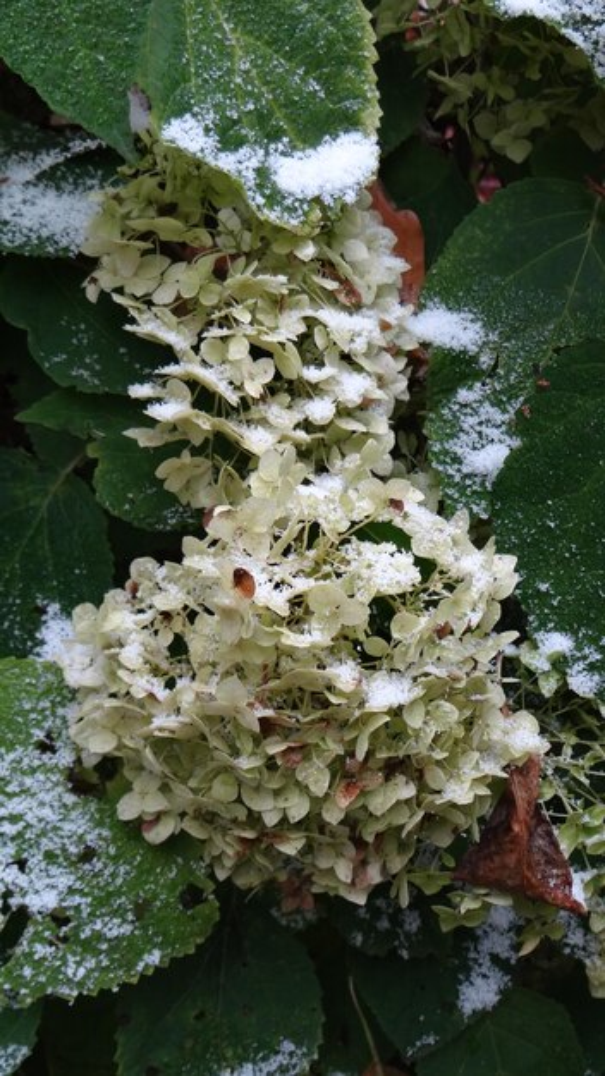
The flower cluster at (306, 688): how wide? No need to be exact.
6 in
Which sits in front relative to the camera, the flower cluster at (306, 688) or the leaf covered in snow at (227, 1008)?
the flower cluster
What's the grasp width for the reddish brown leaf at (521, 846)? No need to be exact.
2 in
